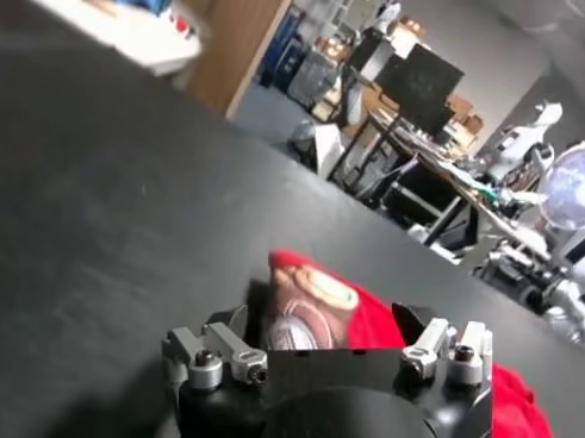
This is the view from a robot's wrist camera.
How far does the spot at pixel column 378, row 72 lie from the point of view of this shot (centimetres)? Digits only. 279.4
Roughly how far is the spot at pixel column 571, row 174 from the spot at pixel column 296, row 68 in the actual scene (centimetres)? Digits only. 548.6
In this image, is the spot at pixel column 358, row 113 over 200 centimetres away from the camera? Yes.
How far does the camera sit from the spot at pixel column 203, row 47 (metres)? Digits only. 0.963
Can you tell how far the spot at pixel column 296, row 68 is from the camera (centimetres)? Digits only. 639.3
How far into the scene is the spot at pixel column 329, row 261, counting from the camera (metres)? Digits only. 0.390
